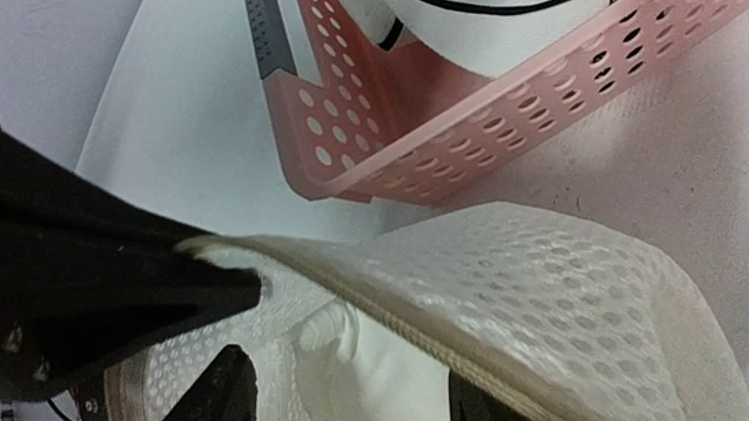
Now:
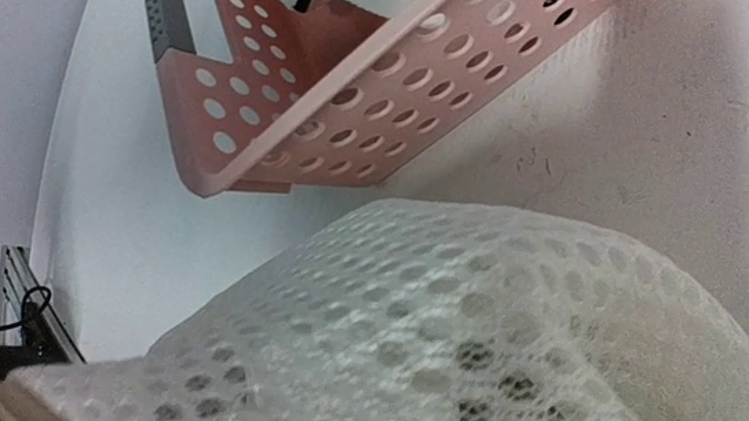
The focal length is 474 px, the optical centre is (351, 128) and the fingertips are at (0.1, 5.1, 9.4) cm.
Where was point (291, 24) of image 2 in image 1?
[365, 56]
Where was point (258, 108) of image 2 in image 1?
[345, 128]
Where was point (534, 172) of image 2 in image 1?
[567, 207]
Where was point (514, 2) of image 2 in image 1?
[575, 75]
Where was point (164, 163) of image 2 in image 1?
[225, 155]
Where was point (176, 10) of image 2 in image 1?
[279, 34]
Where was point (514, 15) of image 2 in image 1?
[572, 84]
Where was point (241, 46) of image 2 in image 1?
[329, 72]
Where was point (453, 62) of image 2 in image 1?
[521, 115]
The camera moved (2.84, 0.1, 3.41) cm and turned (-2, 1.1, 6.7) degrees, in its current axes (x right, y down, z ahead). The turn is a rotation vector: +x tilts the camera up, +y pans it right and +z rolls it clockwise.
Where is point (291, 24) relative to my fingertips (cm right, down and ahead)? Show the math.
In image 1: (365, 56)
Lens distortion: small
Without the rotation = (365, 56) rotated by (2, -1.1, -6.7) degrees = (346, 38)
Parallax in x = 346 − 291 = 55 px
Pixels from centre = 346 − 351 = -5 px
Depth = (focal length × move right − pixels from centre × move ahead) / parallax = (474 × 2.84 − (-5) × 3.41) / 55 = (1346.16 − (-17.05)) / 55 = 1363.21 / 55 = 24.8 cm
Right of the camera = (x − centre x) × depth / focal length = (291 − 351) × 24.8 / 474 = -3.1 cm
Down from the camera = (y − centre y) × depth / focal length = (24 − 128) × 24.8 / 474 = -5.4 cm
Offset = (right, down, depth) − fingertips = (-3.1, -5.4, 24.8) − (0.1, 5.1, 9.4) = (-3.2, -10.5, 15.4) cm
Would the fingertips close on that exact spot? no
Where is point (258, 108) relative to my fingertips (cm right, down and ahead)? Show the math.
In image 1: (345, 128)
Lens distortion: small
Without the rotation = (345, 128) rotated by (2, -1.1, -6.7) degrees = (335, 113)
Parallax in x = 335 − 258 = 77 px
Pixels from centre = 335 − 351 = -16 px
Depth = (focal length × move right − pixels from centre × move ahead) / parallax = (474 × 2.84 − (-16) × 3.41) / 77 = (1346.16 − (-54.56)) / 77 = 1400.72 / 77 = 18.2 cm
Right of the camera = (x − centre x) × depth / focal length = (258 − 351) × 18.2 / 474 = -3.6 cm
Down from the camera = (y − centre y) × depth / focal length = (108 − 128) × 18.2 / 474 = -0.8 cm
Offset = (right, down, depth) − fingertips = (-3.6, -0.8, 18.2) − (0.1, 5.1, 9.4) = (-3.7, -5.9, 8.8) cm
Would the fingertips close on that exact spot? no
